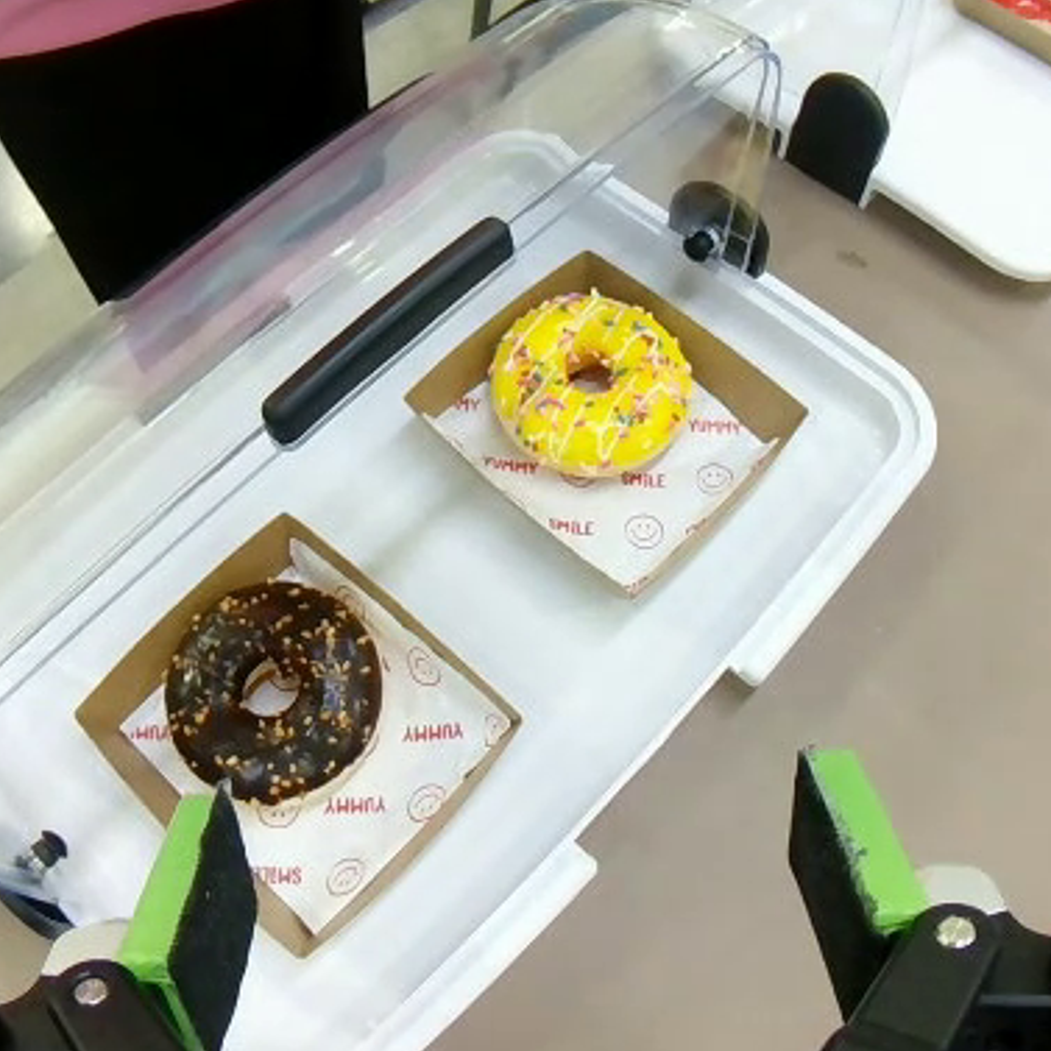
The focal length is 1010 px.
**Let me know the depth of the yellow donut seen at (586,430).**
45 cm

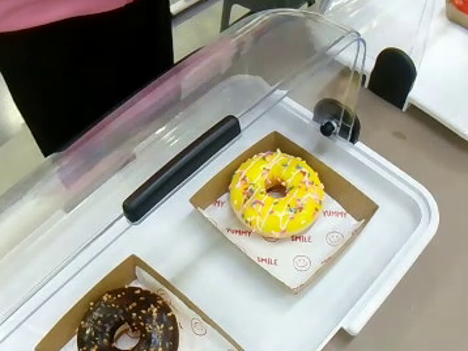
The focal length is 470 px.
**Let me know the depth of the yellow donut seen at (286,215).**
45 cm

